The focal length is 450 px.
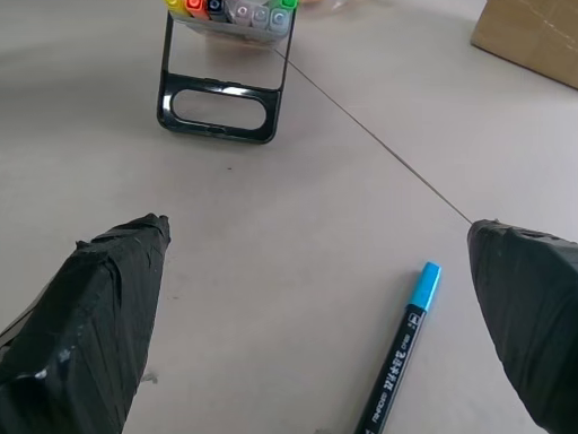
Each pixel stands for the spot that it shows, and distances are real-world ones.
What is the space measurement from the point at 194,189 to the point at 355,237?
0.316 feet

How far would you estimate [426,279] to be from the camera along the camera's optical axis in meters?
0.23

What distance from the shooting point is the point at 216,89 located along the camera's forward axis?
0.27 meters

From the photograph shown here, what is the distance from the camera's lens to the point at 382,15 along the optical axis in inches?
18.09

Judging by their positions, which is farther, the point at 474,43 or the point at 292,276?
the point at 474,43

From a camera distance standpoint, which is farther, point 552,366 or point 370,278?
point 370,278

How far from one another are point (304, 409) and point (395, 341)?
0.05 metres

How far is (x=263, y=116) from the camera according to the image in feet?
0.96

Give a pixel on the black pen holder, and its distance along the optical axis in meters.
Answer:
(233, 29), 0.250 meters

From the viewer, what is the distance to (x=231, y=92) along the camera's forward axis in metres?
0.27

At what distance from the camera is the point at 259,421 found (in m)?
0.18

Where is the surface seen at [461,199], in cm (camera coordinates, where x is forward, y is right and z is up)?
(29.2, 11.2, 1.1)

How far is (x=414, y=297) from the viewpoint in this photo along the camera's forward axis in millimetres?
227

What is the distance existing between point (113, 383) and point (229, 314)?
142mm

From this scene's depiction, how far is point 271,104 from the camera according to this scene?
273 millimetres

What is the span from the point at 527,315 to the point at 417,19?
0.46 m

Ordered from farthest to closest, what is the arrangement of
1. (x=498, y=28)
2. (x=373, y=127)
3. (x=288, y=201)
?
(x=498, y=28), (x=373, y=127), (x=288, y=201)

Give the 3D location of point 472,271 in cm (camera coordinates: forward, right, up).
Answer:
(10.3, 4.2, -1.2)
